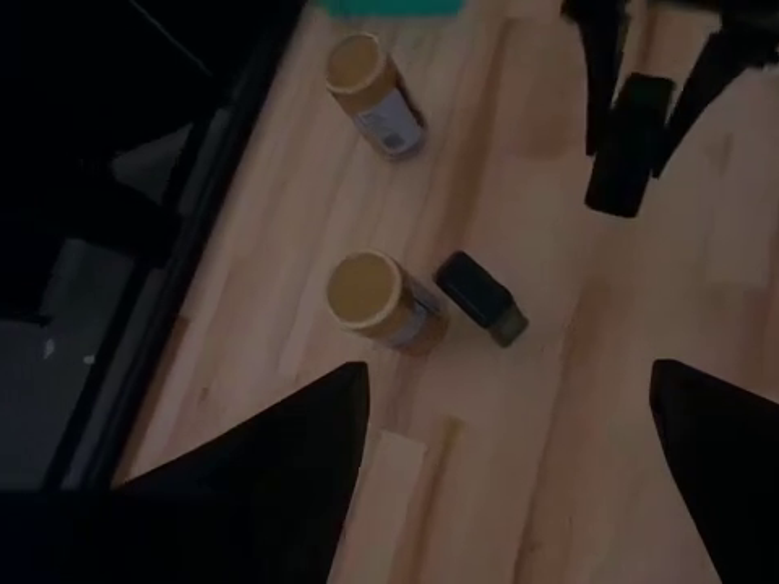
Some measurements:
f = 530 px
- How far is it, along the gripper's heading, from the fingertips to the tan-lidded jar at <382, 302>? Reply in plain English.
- The forward offset of the tan-lidded jar at <382, 302> from the gripper's fingertips along the gripper's pointing direction is 9 inches.
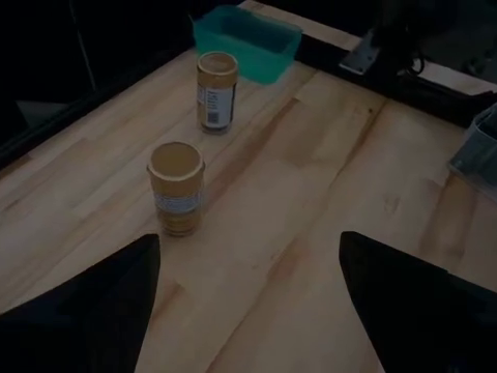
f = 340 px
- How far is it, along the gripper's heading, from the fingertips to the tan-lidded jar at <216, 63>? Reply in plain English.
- The forward offset of the tan-lidded jar at <216, 63> from the gripper's fingertips along the gripper's pointing direction is 16 inches.
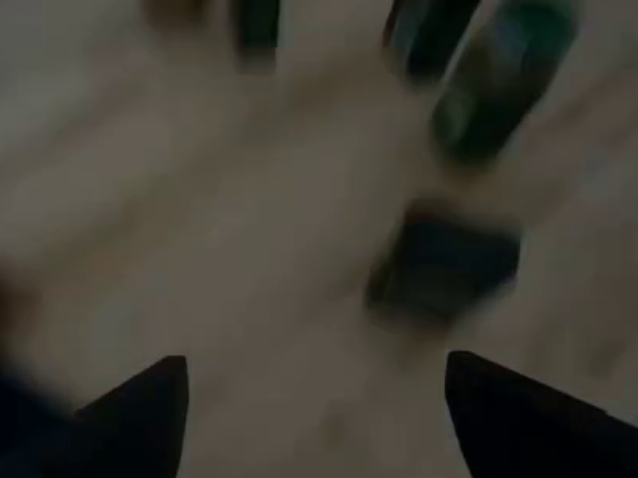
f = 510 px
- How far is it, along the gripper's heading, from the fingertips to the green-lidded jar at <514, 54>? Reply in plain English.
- The forward offset of the green-lidded jar at <514, 54> from the gripper's fingertips along the gripper's pointing direction is 8 inches.
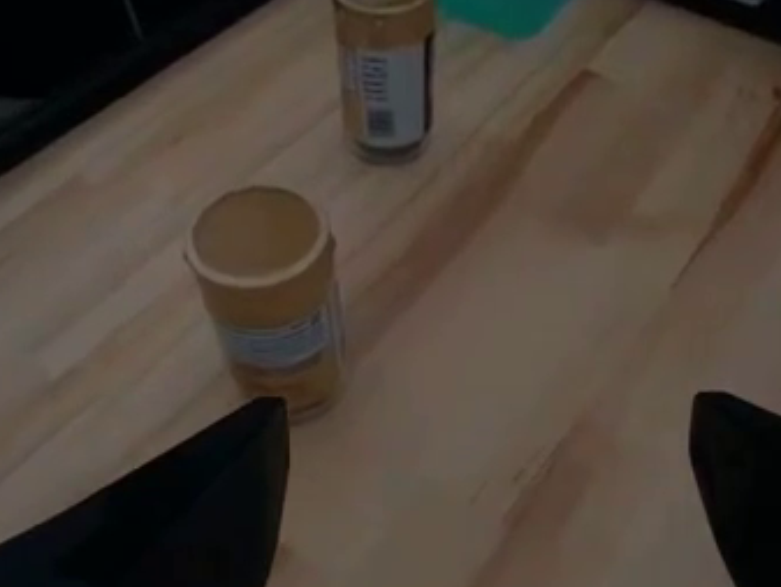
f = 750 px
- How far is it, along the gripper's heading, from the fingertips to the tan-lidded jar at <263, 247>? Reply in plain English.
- The forward offset of the tan-lidded jar at <263, 247> from the gripper's fingertips along the gripper's pointing direction is 8 inches.
